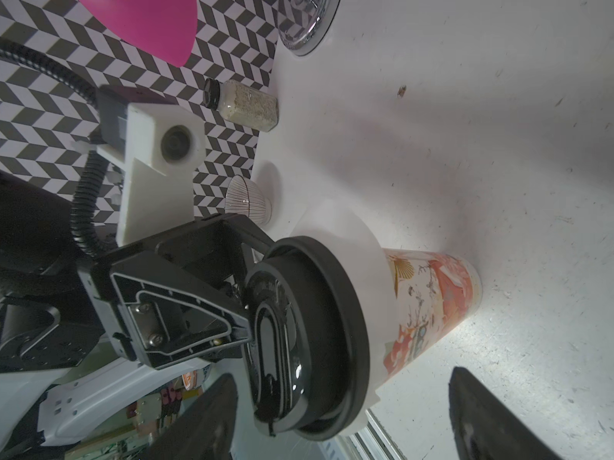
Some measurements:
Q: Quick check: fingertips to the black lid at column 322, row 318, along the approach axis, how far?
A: 1.3 centimeters
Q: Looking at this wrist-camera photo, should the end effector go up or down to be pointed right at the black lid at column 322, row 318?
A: Up
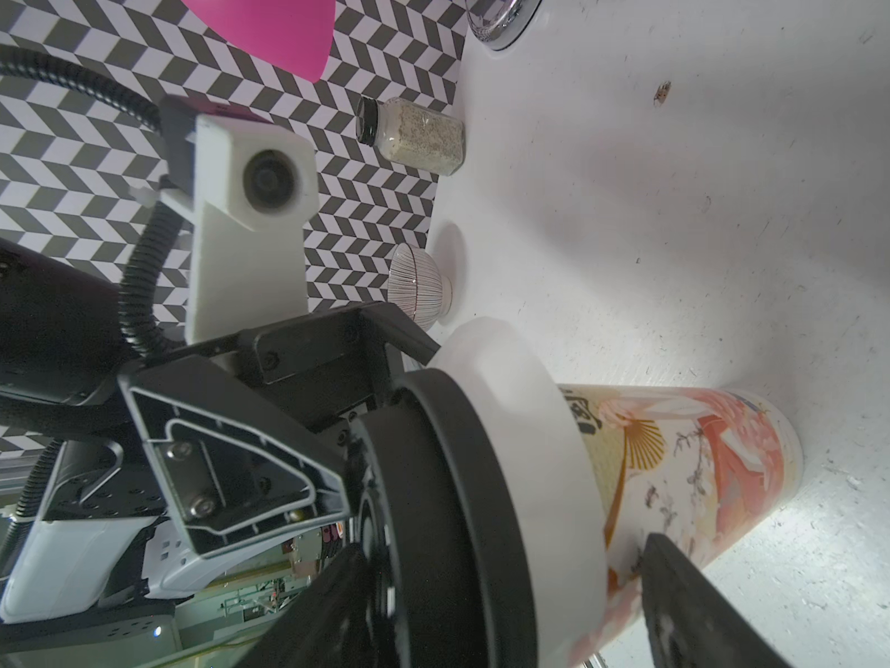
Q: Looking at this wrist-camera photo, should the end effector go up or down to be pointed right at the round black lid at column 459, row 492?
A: Up
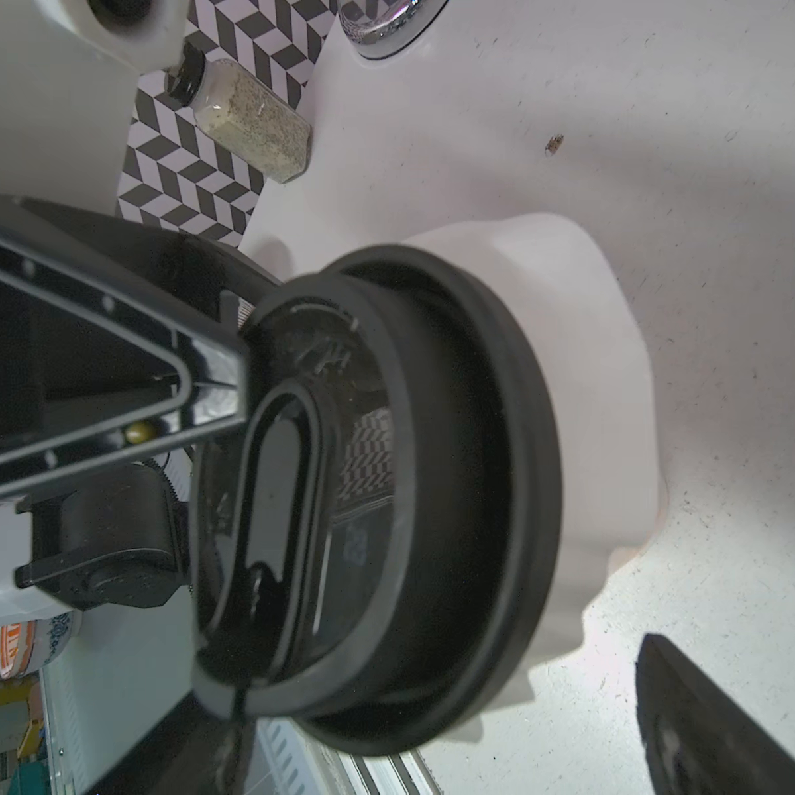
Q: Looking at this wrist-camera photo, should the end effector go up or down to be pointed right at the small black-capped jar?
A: Up
